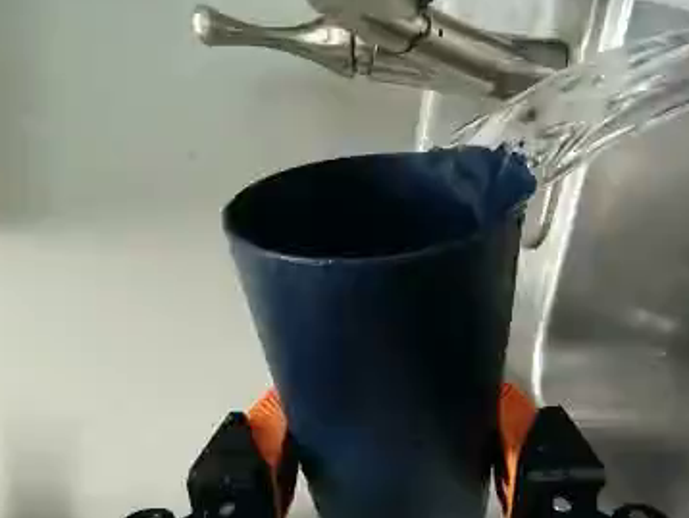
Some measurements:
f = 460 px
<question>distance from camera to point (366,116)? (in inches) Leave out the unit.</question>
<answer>18.0</answer>
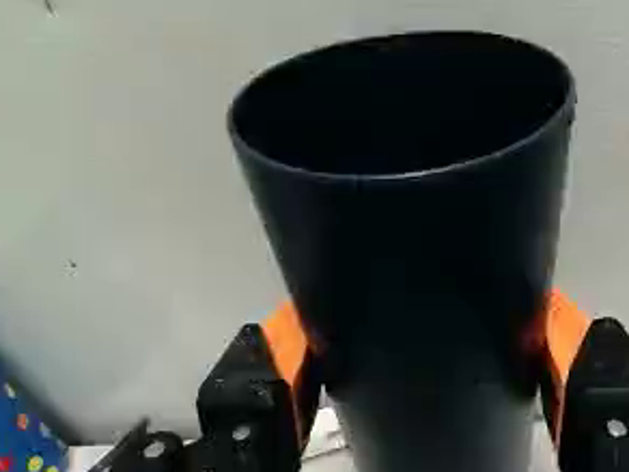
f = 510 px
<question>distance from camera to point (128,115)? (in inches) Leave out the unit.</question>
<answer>9.0</answer>
